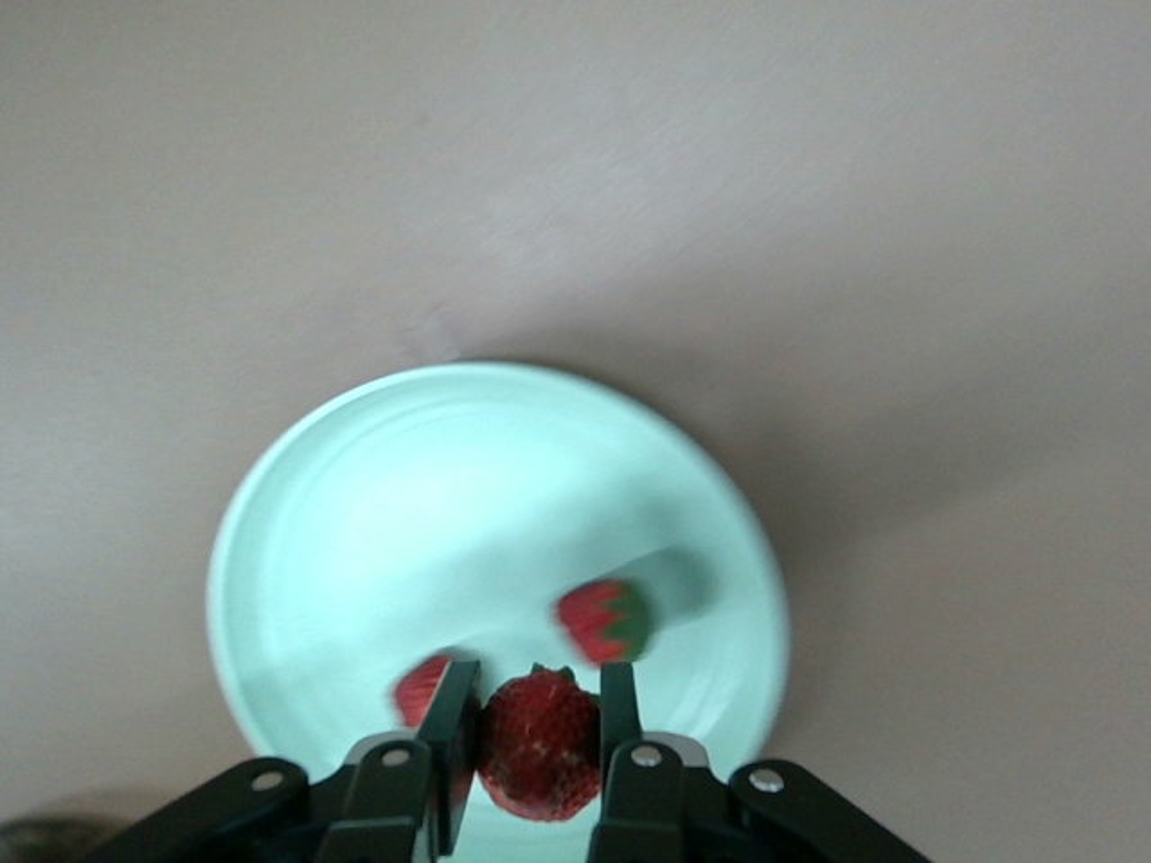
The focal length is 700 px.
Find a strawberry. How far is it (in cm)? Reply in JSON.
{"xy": [536, 768], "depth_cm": 14.0}
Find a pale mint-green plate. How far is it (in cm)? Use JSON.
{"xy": [421, 516], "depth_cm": 25.0}
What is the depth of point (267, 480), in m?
0.23
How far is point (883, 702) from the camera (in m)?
0.26
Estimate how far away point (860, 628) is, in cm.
25.4
